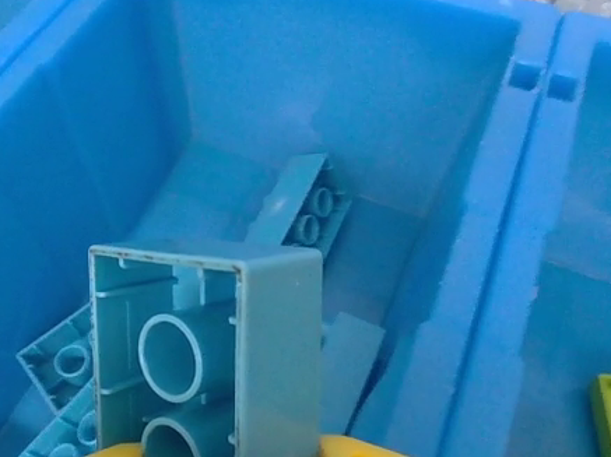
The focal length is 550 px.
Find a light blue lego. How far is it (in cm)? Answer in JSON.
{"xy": [210, 380], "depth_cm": 7.8}
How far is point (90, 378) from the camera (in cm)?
21.1
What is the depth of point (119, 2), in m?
0.196
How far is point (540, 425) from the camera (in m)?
0.214
